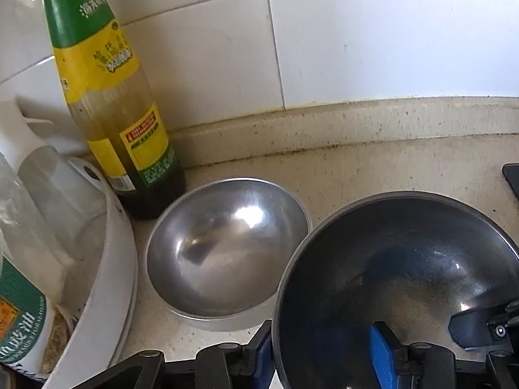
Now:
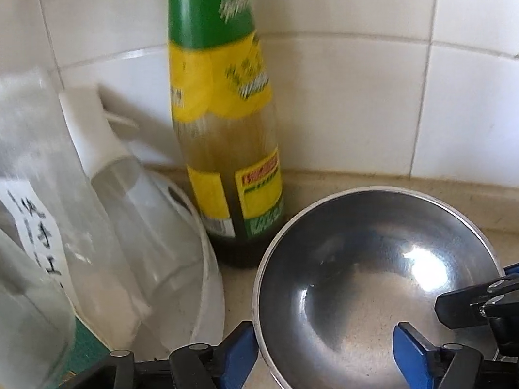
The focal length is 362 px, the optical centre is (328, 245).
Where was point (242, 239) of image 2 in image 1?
[141, 190]
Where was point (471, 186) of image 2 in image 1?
[344, 105]
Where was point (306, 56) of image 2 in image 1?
[168, 29]
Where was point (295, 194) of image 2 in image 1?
[188, 147]
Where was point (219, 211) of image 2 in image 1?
[117, 170]
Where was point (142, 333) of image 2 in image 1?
[69, 280]
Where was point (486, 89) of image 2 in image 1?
[329, 15]
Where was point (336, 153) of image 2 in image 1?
[214, 103]
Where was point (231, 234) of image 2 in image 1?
[132, 188]
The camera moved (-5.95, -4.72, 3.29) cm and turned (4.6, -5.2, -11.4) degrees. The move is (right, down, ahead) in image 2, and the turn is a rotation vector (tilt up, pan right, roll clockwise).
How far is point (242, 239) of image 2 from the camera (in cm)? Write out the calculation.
Match in image 1: (141, 190)
Lens distortion: too large to triangulate
Depth ≈ 26.3 cm
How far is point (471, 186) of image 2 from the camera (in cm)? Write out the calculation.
Match in image 1: (344, 105)
Lens distortion: too large to triangulate
Depth ≈ 30.5 cm
